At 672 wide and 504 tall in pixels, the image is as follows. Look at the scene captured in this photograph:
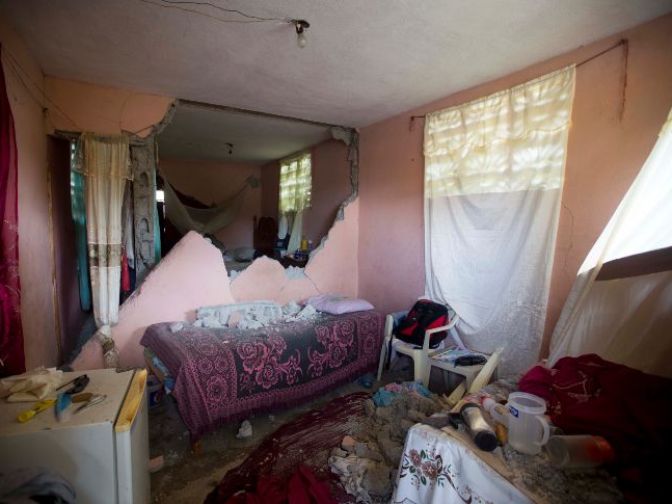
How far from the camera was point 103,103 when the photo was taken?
8.00ft

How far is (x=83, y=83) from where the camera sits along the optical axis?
7.74 ft

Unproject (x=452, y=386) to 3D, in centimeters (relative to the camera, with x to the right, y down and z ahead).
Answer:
(87, 102, 254)

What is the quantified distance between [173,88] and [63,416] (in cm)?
244

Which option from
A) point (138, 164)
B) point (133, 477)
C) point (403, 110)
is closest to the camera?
point (133, 477)

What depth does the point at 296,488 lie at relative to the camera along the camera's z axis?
154 cm

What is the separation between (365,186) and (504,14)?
2161 mm

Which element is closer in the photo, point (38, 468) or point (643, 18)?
point (38, 468)

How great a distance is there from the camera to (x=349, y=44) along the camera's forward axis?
6.42ft

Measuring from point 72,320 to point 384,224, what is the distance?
10.0 feet

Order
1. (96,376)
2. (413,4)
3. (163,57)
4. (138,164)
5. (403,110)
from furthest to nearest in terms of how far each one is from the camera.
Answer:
1. (403,110)
2. (138,164)
3. (163,57)
4. (413,4)
5. (96,376)

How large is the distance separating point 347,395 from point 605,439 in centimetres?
175

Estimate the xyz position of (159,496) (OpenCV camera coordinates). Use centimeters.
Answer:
(-90, 124, 158)

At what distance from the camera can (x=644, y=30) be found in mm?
1884

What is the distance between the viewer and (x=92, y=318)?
8.24 feet

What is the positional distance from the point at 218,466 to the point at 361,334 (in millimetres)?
1455

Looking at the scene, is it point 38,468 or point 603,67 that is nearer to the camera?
point 38,468

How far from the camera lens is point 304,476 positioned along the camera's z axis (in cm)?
164

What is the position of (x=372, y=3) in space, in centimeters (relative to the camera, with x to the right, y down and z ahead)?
(17, -121, 159)

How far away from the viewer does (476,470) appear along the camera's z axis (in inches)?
43.9

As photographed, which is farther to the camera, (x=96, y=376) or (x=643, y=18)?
(x=643, y=18)

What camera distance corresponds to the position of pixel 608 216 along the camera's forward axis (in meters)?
2.04

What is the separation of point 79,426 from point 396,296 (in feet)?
9.42
